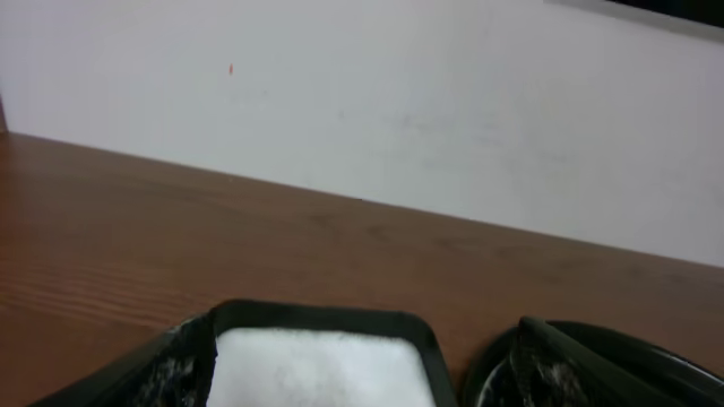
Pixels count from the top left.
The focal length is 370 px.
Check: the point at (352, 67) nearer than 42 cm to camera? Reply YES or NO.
NO
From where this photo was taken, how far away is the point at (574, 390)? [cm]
It's about 7.0 cm away.
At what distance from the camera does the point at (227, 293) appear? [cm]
Roughly 36.3 cm.
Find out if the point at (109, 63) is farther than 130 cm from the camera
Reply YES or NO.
NO
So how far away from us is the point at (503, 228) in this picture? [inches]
The camera is 25.3 in from the point at (503, 228).
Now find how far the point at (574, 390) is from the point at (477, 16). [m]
It's about 0.551 m.
